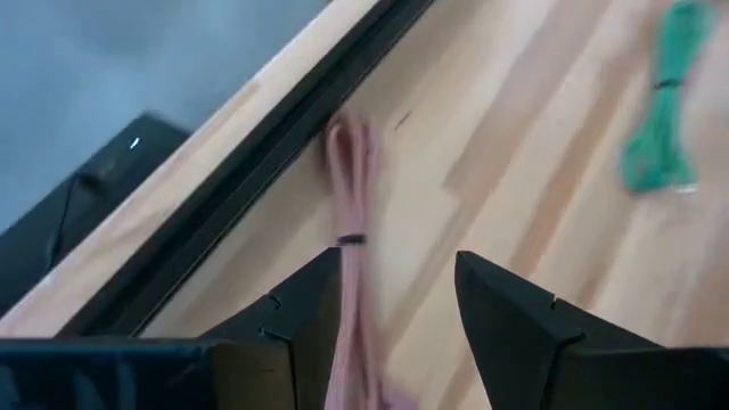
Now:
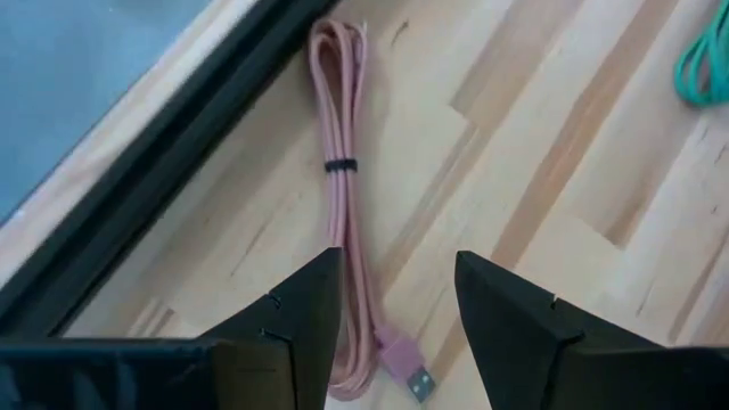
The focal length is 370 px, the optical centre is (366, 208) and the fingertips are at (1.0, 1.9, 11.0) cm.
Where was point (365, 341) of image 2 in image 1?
[374, 401]
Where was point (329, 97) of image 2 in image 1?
[344, 180]
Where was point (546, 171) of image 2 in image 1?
[524, 244]
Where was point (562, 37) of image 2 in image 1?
[533, 128]
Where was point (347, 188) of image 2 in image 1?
[356, 259]
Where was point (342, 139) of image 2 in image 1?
[354, 217]
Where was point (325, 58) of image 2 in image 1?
[340, 145]
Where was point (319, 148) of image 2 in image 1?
[331, 225]
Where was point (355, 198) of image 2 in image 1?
[363, 268]
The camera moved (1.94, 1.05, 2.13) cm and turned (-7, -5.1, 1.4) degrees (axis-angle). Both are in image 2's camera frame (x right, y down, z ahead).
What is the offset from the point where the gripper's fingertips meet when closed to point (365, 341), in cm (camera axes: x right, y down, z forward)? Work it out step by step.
Match in image 1: (374, 401)
Lens distortion: small
With the camera's turn undone = (374, 401) rotated by (7, 5.1, -1.4) degrees = (410, 347)
Disparity in x = 410 - 365 = 45 px
Pixels from centre = 410 - 366 = 44 px
Depth = (focal length * move right - pixels from centre * move ahead) / disparity = (370 * 1.94 - 44 * 2.13) / 45 = (717.8 - 93.72) / 45 = 624.08 / 45 = 13.9 cm
Right of the camera = (x - centre x) * depth / focal length = (365 - 366) * 13.9 / 370 = 0.0 cm
Down from the camera = (y - centre y) * depth / focal length = (341 - 208) * 13.9 / 370 = 5.0 cm
Offset = (right, down, depth) - fingertips = (0.0, 5.0, 13.9) - (1.0, 1.9, 11.0) = (-1.0, 3.1, 2.9) cm
If I closed now, would that point be between the fingertips? no
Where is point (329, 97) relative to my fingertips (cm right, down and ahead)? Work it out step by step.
Match in image 1: (344, 180)
Lens distortion: small
With the camera's turn undone = (344, 180) rotated by (7, 5.1, -1.4) degrees = (376, 134)
Disparity in x = 376 - 329 = 47 px
Pixels from centre = 376 - 366 = 10 px
Depth = (focal length * move right - pixels from centre * move ahead) / disparity = (370 * 1.94 - 10 * 2.13) / 47 = (717.8 - 21.3) / 47 = 696.5 / 47 = 14.8 cm
Right of the camera = (x - centre x) * depth / focal length = (329 - 366) * 14.8 / 370 = -1.5 cm
Down from the camera = (y - centre y) * depth / focal length = (97 - 208) * 14.8 / 370 = -4.4 cm
Offset = (right, down, depth) - fingertips = (-1.5, -4.4, 14.8) - (1.0, 1.9, 11.0) = (-2.5, -6.3, 3.8) cm
If I closed now, would that point be between the fingertips? no
